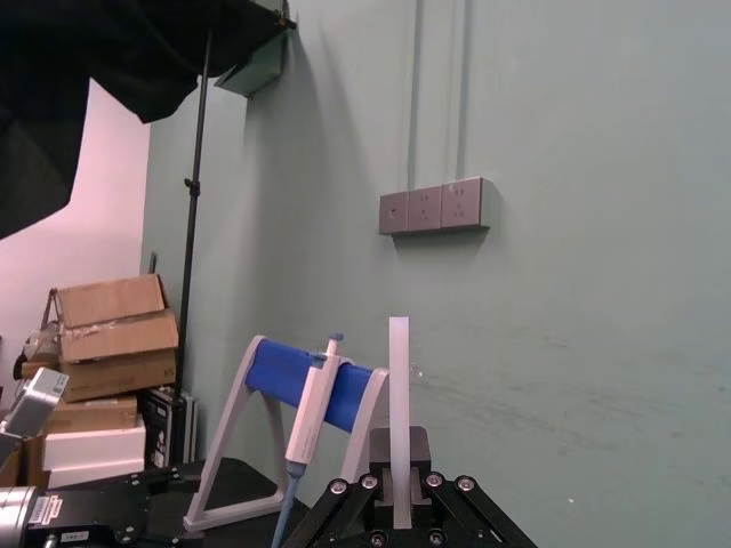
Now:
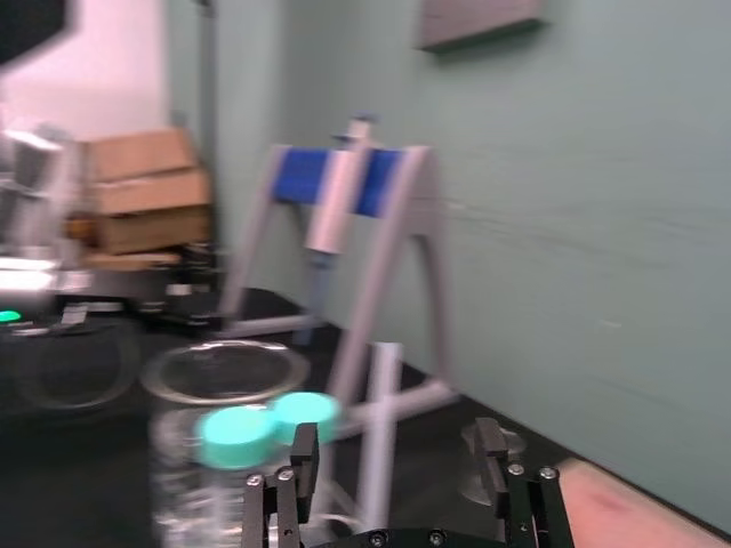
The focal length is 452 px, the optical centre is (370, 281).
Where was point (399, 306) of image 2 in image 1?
hidden
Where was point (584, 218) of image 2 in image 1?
[533, 397]
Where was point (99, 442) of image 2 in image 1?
out of view
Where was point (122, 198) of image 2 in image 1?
[88, 344]
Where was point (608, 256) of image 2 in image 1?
[558, 434]
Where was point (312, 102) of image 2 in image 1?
[283, 263]
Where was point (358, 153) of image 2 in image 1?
[327, 370]
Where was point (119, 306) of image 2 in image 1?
[90, 534]
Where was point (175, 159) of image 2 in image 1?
[146, 304]
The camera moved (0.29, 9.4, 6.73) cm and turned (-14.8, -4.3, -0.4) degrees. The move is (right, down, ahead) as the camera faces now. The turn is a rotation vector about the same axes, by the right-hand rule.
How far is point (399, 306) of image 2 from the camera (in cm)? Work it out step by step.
In image 1: hidden, so can't triangulate
Depth by eye ≈ 100.6 cm
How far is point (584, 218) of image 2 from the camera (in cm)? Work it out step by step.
In image 1: (533, 397)
Lens distortion: small
Without the rotation = (533, 397) rotated by (14.8, 4.3, 0.4) degrees = (566, 281)
Disparity in y = 281 - 218 = 63 px
Pixels from centre = 281 - 281 = 0 px
Depth = (focal length * move down - pixels from centre * move ahead) / disparity = (452 * 9.4 - 0 * 6.73) / 63 = (4248.8 - 0) / 63 = 4248.8 / 63 = 67.4 cm
